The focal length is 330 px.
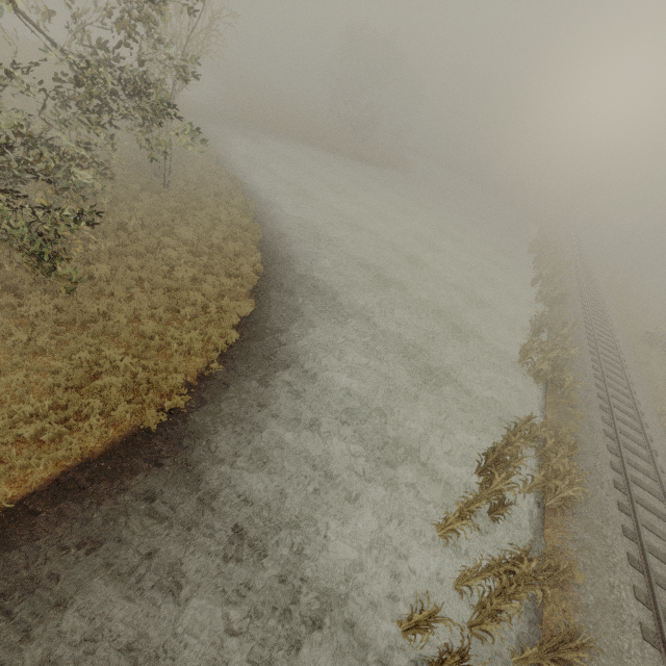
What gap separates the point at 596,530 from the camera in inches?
414

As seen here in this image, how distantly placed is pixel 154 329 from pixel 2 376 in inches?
143

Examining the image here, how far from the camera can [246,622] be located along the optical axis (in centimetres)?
662

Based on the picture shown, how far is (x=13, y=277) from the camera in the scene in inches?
389

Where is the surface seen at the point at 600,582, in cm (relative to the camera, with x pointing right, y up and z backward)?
(742, -690, -922)

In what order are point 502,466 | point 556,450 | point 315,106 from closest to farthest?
point 502,466
point 556,450
point 315,106

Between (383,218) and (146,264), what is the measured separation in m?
21.4

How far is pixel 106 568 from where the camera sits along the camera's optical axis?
6.44 m

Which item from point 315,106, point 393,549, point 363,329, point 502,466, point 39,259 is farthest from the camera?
point 315,106

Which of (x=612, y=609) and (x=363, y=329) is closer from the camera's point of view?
(x=612, y=609)

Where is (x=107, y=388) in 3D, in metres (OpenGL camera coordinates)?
(-5.77, -1.43, -8.52)

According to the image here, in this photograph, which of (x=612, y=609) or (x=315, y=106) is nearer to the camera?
(x=612, y=609)

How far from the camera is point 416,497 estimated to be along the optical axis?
10031 mm

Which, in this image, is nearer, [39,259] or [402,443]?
[39,259]

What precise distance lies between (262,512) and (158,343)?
19.5ft

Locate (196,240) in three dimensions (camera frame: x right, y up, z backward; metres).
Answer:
(-6.22, 4.19, -15.13)

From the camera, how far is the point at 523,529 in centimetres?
1049

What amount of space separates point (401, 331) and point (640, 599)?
11528 millimetres

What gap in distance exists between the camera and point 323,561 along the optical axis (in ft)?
25.9

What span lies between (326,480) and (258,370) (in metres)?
4.16

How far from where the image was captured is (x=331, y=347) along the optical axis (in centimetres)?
1365
